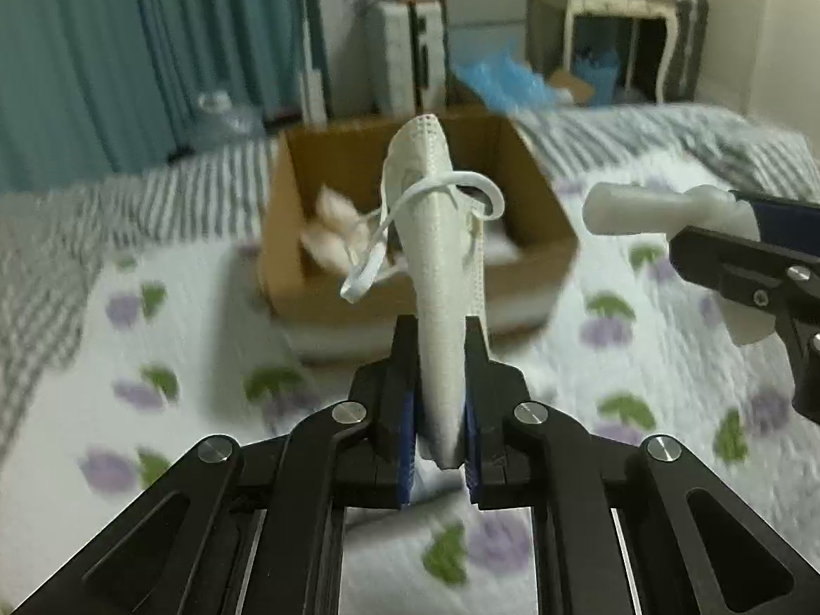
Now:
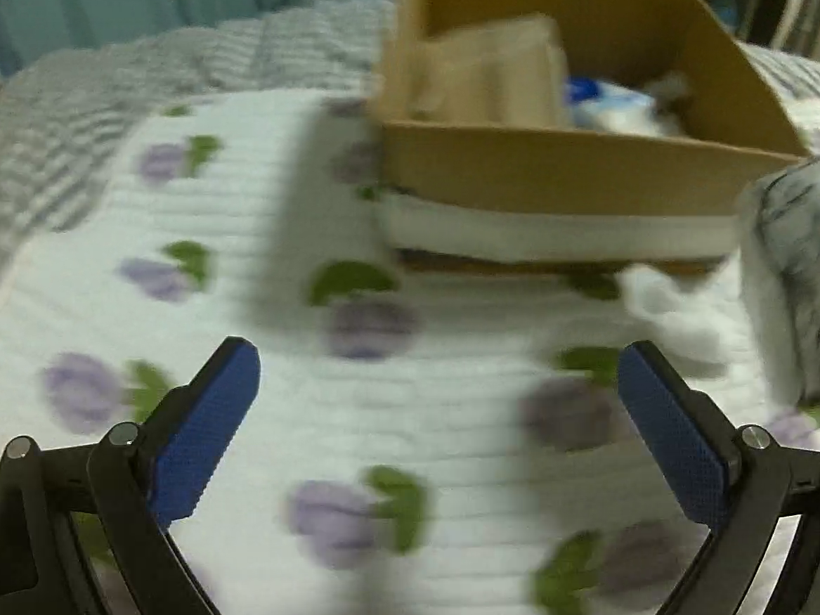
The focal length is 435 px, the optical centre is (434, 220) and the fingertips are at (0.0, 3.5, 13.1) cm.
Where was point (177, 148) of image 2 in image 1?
[131, 295]
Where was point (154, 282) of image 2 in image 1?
[138, 396]
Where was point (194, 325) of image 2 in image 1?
[173, 421]
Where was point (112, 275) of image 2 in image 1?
[108, 394]
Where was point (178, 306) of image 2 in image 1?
[158, 411]
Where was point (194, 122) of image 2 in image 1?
[139, 272]
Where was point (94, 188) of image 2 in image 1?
[77, 332]
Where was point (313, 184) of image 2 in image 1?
[237, 314]
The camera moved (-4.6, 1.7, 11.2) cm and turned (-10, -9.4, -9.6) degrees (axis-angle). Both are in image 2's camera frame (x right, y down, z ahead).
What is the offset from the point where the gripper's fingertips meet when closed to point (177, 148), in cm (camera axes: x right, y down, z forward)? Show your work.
Match in image 1: (131, 295)
Lens distortion: too large to triangulate
Depth by eye: about 26.6 cm
Right of the camera: about -18.2 cm
Down from the camera: about -5.1 cm
Offset = (right, down, depth) - fingertips = (-18.2, -5.1, 26.6) - (0.0, 3.5, 13.1) = (-18.2, -8.6, 13.5) cm
Between the fingers? no
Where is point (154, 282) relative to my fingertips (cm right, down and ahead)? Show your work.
Match in image 1: (138, 396)
Lens distortion: too large to triangulate
Depth by eye: about 20.5 cm
Right of the camera: about -15.6 cm
Down from the camera: about 3.5 cm
Offset = (right, down, depth) - fingertips = (-15.6, 3.5, 20.5) - (0.0, 3.5, 13.1) = (-15.6, 0.0, 7.4) cm
Between the fingers? no
